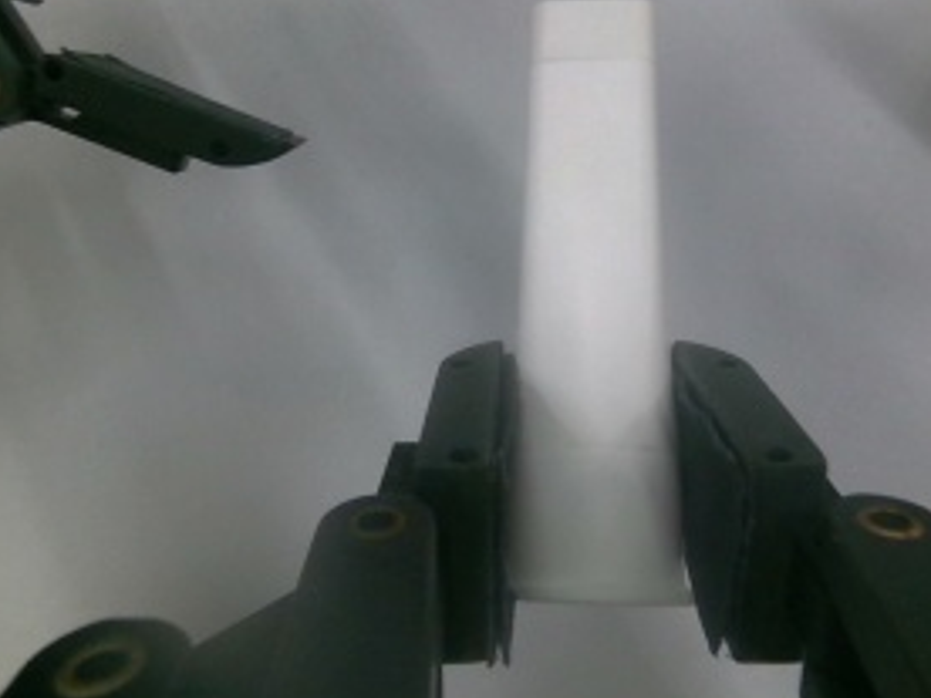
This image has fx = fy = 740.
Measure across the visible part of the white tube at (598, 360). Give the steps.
Real size ≈ 7.4 cm
Endpoints: (598, 1), (598, 601)
Size in the image = 601 - 1 = 600 px
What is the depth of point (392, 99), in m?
0.220
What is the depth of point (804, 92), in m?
0.200
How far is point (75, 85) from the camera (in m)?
0.130
